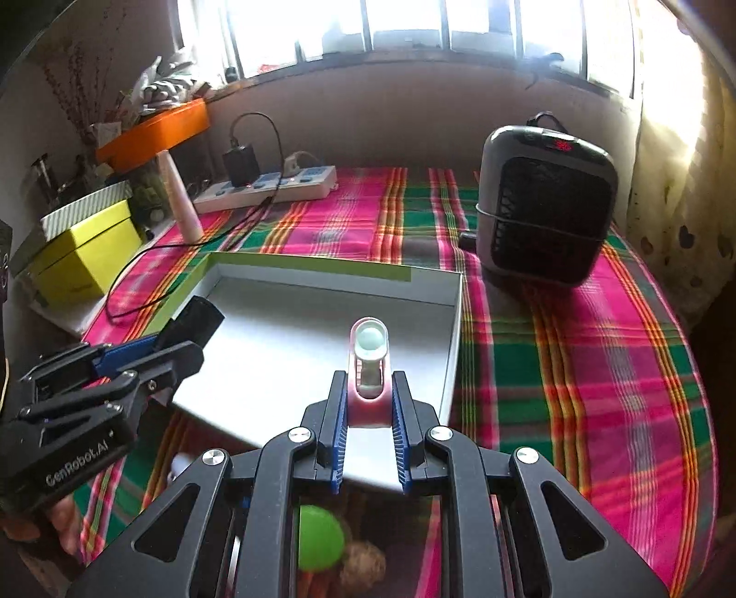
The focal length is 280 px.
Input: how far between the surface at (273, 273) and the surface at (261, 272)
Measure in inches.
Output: ~0.6 in
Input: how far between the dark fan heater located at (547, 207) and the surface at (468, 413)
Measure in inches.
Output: ~6.2 in
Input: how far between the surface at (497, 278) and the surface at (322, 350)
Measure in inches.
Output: ~6.5 in
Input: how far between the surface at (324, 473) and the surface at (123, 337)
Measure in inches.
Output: ~12.6 in
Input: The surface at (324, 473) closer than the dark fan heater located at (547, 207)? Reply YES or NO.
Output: YES
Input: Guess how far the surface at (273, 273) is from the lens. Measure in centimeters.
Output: ~24.8 cm
